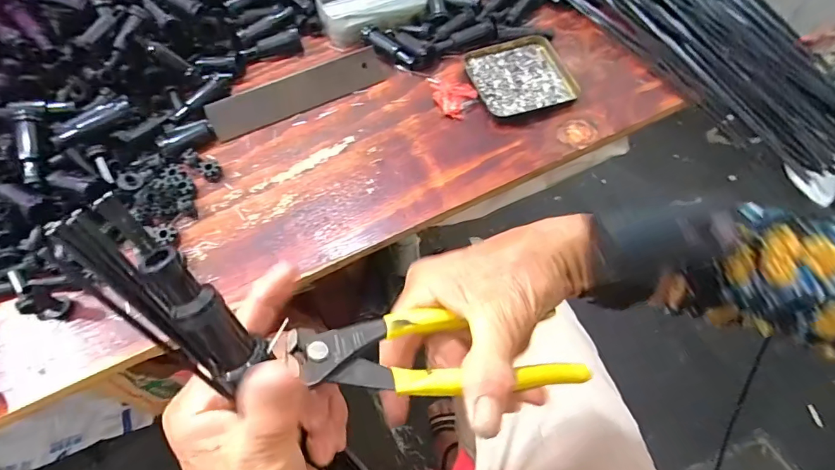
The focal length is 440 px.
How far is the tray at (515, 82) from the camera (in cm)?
45.4
